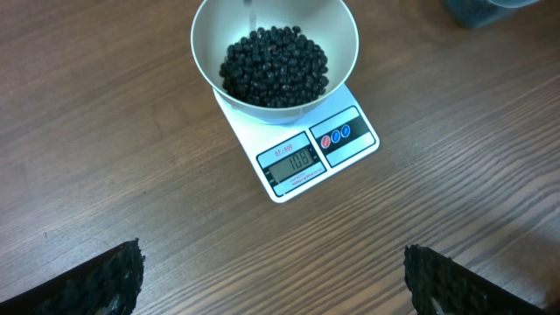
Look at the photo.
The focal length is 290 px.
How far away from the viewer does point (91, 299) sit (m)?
0.072 m.

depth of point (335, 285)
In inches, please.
12.4 in.

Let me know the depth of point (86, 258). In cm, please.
30.9 cm.

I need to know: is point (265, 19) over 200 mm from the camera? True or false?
True.

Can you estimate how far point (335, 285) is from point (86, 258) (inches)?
10.9 in.

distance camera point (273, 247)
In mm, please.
323 mm.

